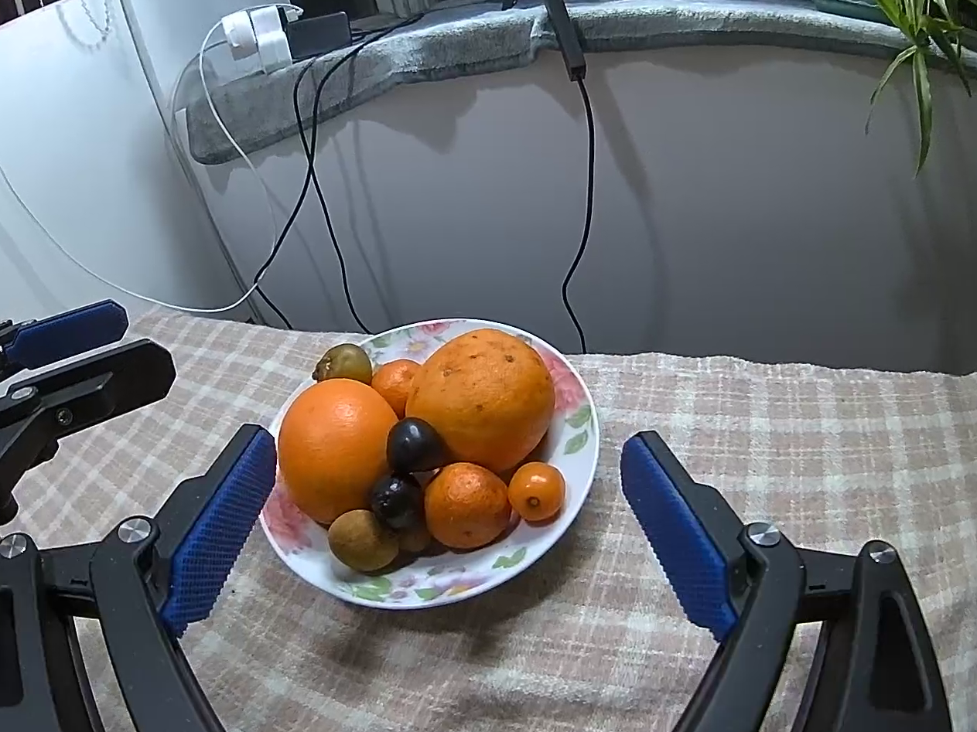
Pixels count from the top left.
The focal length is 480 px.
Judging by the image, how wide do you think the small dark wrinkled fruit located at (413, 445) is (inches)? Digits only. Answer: 0.9
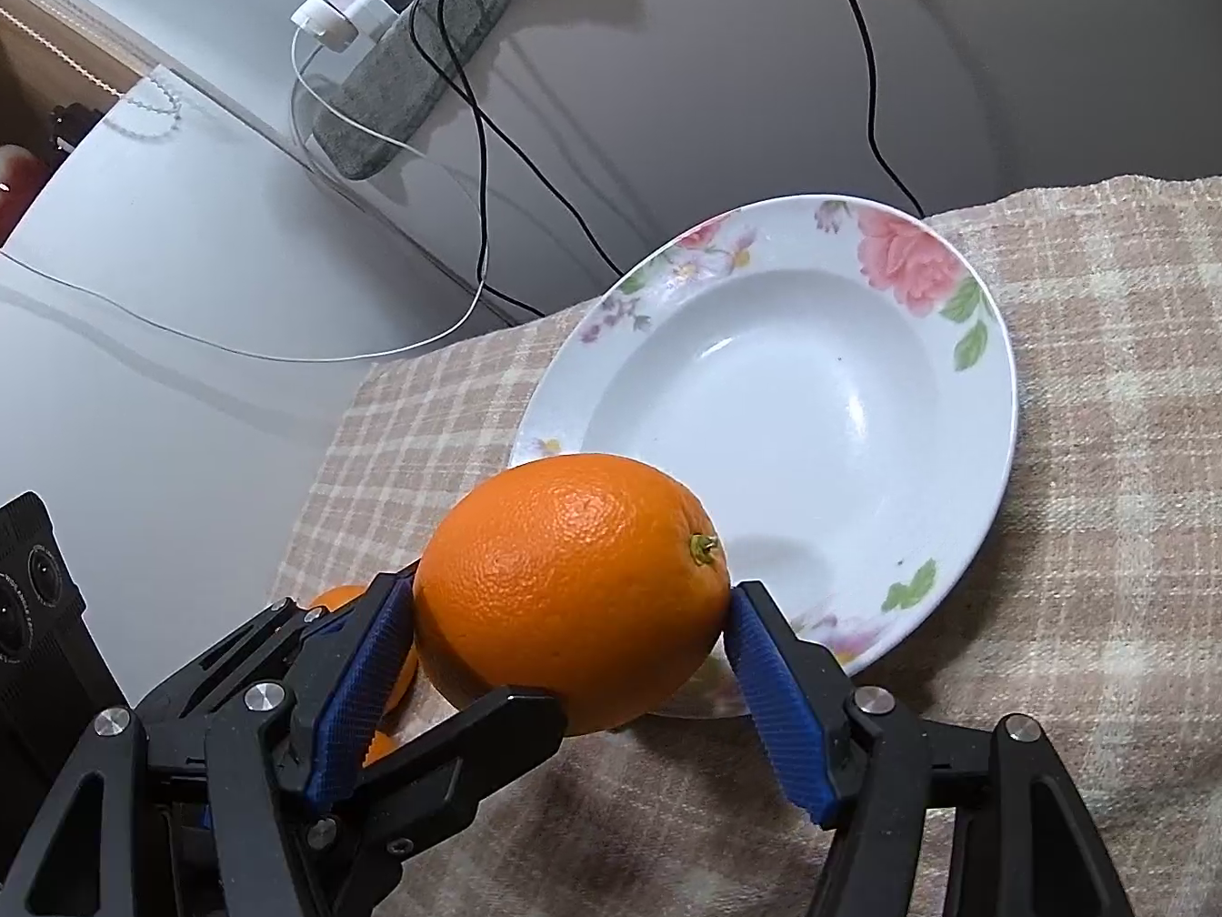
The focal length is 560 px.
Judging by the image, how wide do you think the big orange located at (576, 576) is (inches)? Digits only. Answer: 2.5
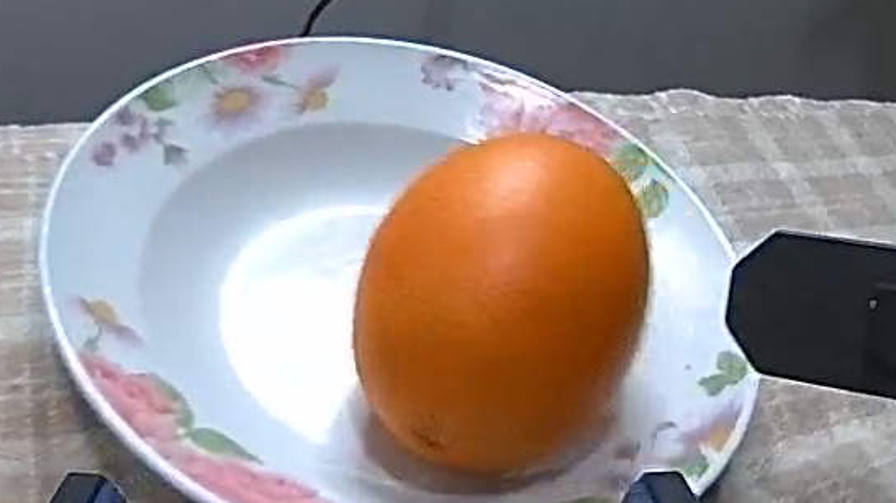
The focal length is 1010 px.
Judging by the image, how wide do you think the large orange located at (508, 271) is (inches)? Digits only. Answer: 2.3
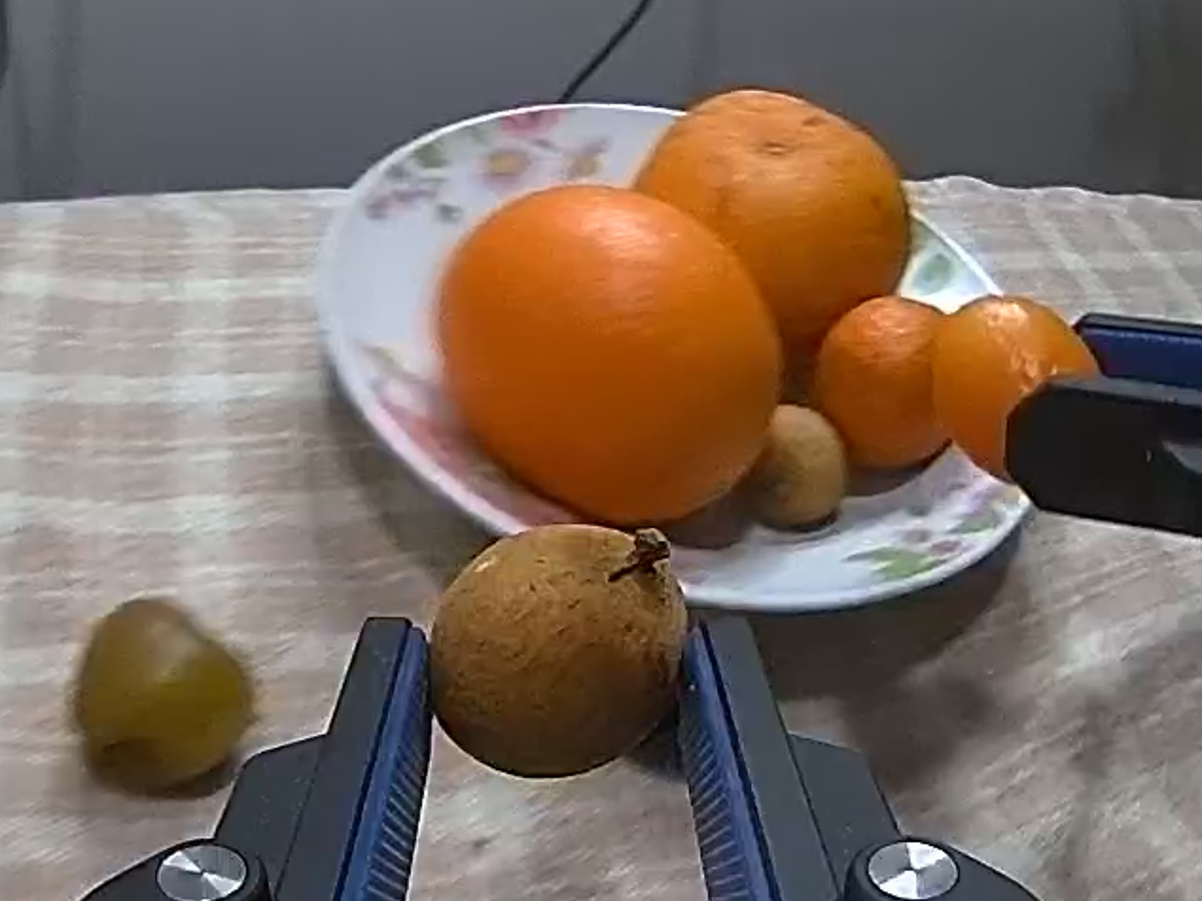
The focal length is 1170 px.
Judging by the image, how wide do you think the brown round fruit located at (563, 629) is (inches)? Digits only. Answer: 1.0
